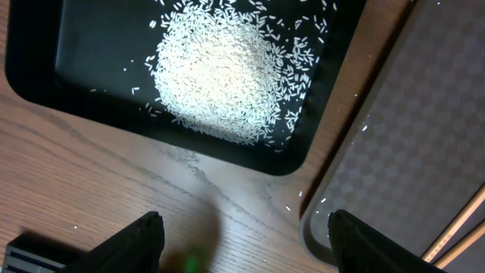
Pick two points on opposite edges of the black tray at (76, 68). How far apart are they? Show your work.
True span ≈ 27.7 cm
Opposite edges: (13, 87), (332, 87)
Apparent span = 332 − 13 = 319 px
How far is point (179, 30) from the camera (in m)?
0.233
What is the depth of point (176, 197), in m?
0.279
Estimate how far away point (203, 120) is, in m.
0.251
